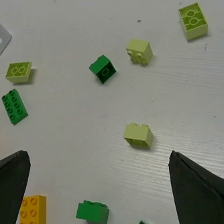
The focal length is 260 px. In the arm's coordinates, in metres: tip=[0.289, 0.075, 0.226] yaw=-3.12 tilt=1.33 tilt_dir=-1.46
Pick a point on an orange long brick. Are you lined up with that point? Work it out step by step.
Orange long brick: at (33, 219)
Where the gripper would land, going straight down: (159, 208)
Offset right in the picture ≈ -0.173 m
Offset up in the picture ≈ -0.010 m
Picture right, in the arm's axes = (cos(yaw), sin(yaw)) = (cos(-3.12), sin(-3.12)) = (-1.000, -0.022)
Picture up, in the arm's axes = (-sin(yaw), cos(yaw)) = (0.022, -1.000)
Move = offset right × picture right + offset up × picture up = -0.173 × (-1.000, -0.022) + (-0.010) × (0.022, -1.000) = (0.173, 0.014) m
Target = tip + move = (0.289, 0.075) + (0.173, 0.014) = (0.462, 0.089) m
Distance to move = √(0.173² + 0.014²) = 0.174 m
Lined up (within 0.02 m)? 0.174 ≥ 0.02, so no
